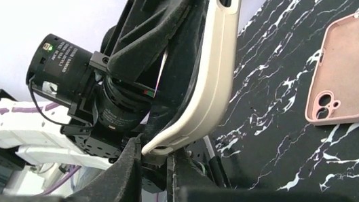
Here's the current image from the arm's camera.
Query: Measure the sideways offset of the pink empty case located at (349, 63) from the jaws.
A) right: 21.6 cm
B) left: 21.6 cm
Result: A
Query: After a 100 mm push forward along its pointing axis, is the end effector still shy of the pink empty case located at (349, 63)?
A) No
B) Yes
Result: B
